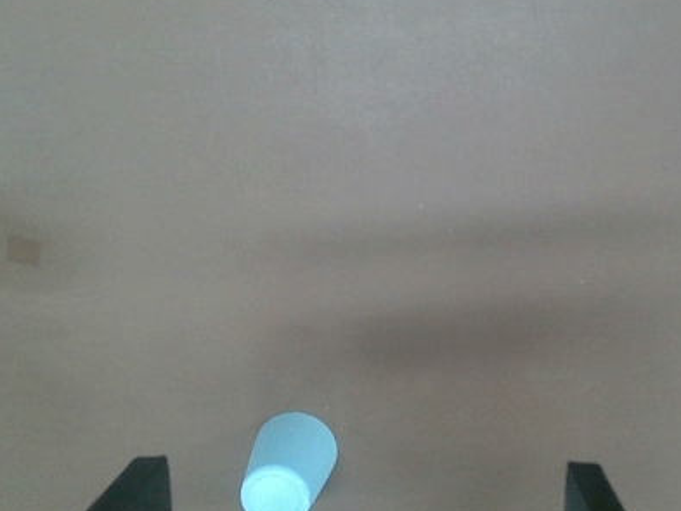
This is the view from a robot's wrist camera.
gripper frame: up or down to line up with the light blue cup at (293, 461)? down
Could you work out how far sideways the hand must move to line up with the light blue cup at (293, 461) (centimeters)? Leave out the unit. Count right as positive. -8.8
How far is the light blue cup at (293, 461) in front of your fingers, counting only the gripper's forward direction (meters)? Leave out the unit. 0.366
